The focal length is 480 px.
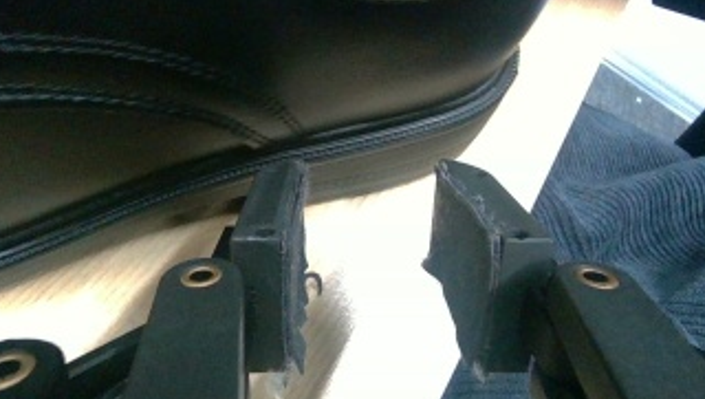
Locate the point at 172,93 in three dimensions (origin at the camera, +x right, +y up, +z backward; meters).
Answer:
(-0.033, 0.020, -0.086)

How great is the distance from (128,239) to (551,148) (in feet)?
0.489

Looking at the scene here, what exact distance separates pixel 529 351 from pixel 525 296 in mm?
10

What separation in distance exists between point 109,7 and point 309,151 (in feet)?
0.195

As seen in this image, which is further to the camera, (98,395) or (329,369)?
(329,369)

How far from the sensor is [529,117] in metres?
0.186

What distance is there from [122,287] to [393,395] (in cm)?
7.7

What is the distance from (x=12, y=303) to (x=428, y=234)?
0.383 ft

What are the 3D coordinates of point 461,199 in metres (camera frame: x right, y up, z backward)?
(0.019, 0.000, -0.088)

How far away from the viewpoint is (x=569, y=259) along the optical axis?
0.655 ft

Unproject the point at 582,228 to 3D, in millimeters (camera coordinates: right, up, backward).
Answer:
(94, -12, -201)

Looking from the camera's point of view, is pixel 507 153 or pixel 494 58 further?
pixel 507 153

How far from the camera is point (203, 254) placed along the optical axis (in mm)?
132

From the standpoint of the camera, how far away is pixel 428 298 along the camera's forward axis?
0.144 metres

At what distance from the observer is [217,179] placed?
114mm

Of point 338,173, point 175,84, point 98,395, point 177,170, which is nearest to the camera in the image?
point 98,395

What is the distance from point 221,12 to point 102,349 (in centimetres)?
5.3

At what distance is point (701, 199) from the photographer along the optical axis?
0.706ft

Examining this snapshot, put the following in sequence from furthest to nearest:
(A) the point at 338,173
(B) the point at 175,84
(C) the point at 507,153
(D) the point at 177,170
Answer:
(C) the point at 507,153
(A) the point at 338,173
(D) the point at 177,170
(B) the point at 175,84

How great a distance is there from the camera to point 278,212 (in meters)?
0.079

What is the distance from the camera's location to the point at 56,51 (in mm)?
71

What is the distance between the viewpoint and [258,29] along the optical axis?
0.079 m

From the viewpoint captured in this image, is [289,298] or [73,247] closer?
[289,298]
